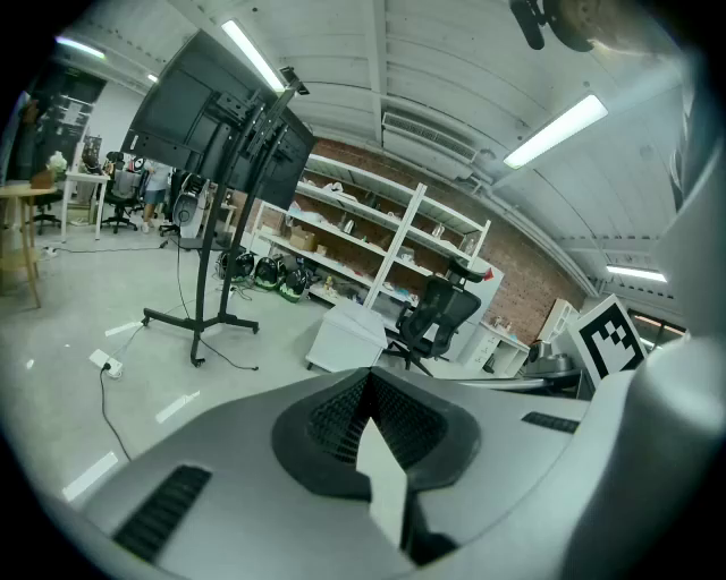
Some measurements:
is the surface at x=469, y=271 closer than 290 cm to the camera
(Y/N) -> Y
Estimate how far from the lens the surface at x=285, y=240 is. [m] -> 2.367 m
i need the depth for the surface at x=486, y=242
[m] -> 2.625 m
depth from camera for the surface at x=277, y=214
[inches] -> 111.0 in
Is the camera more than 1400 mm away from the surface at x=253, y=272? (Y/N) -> Y
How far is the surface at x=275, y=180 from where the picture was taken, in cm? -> 105.9 cm
